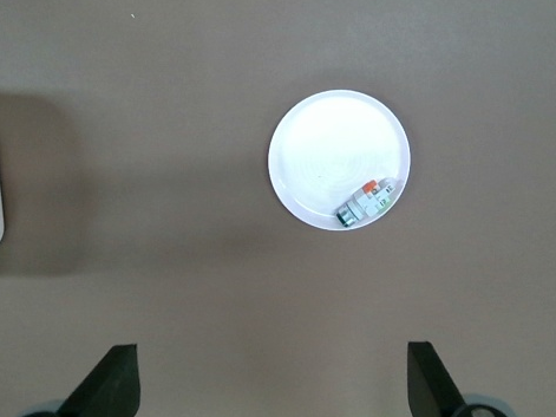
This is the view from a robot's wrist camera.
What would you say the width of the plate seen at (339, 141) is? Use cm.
Around 18.6 cm
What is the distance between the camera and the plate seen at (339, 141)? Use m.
Around 0.606 m
